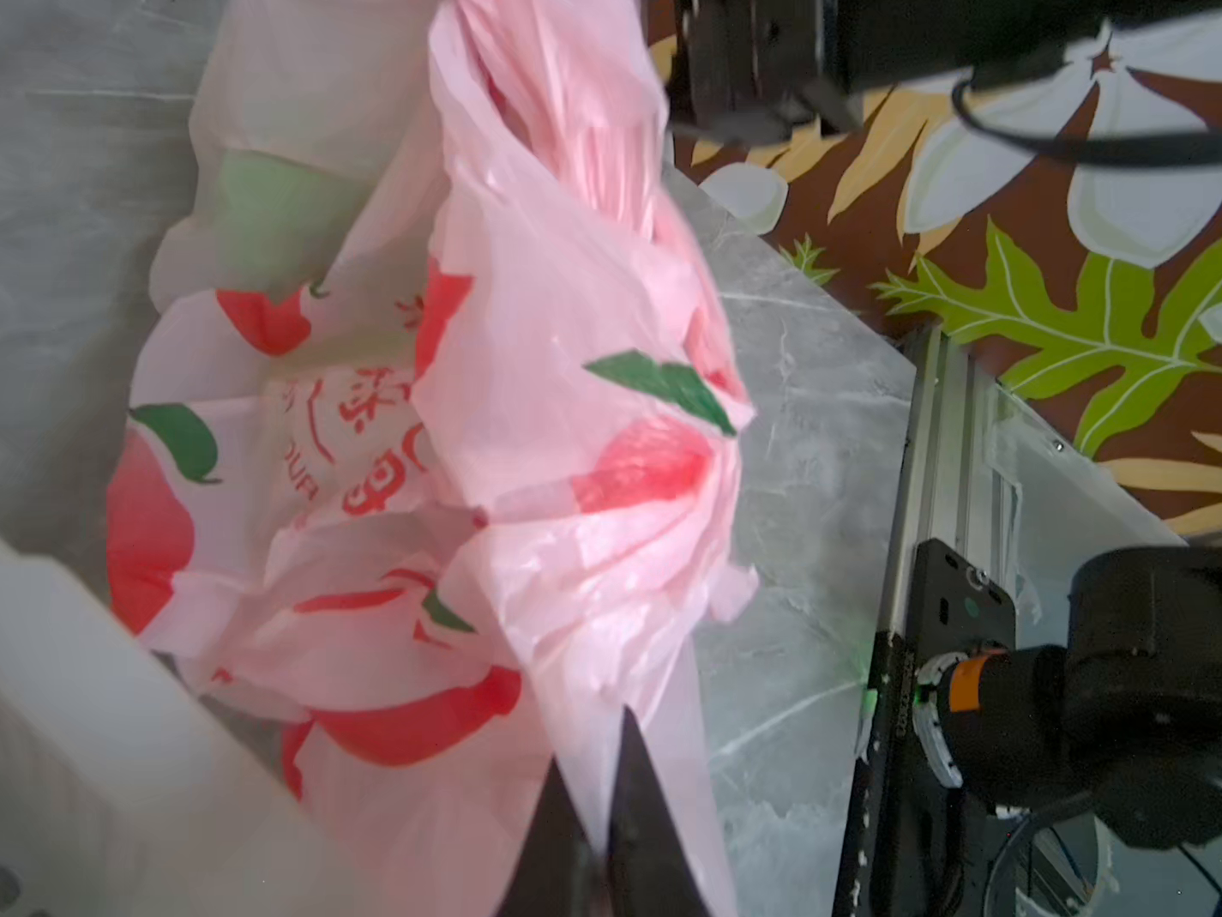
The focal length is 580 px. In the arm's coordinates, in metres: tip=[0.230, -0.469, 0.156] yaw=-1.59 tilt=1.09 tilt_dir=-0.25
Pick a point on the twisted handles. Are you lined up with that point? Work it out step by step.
Twisted handles: pixel (568, 114)
Where the gripper would land if lowered vertically: (432, 780)
Gap right in the picture ≈ -0.021 m (as if seen from straight overhead; perspective puts the point's pixel right of the landing spot)
Gap up in the picture ≈ 0.105 m
Picture right, in the arm's axes = (cos(yaw), sin(yaw)) = (cos(-1.59), sin(-1.59)) = (-0.019, -1.000)
Picture up, in the arm's axes = (-sin(yaw), cos(yaw)) = (1.000, -0.019)
Move = gap right × picture right + gap up × picture up = -0.021 × (-0.019, -1.000) + 0.105 × (1.000, -0.019) = (0.105, 0.019) m
New position = tip + move = (0.230, -0.469) + (0.105, 0.019) = (0.335, -0.450) m
Distance to move = √(0.105² + 0.019²) = 0.107 m
Lined up (within 0.02 m)? 0.107 ≥ 0.02, so no
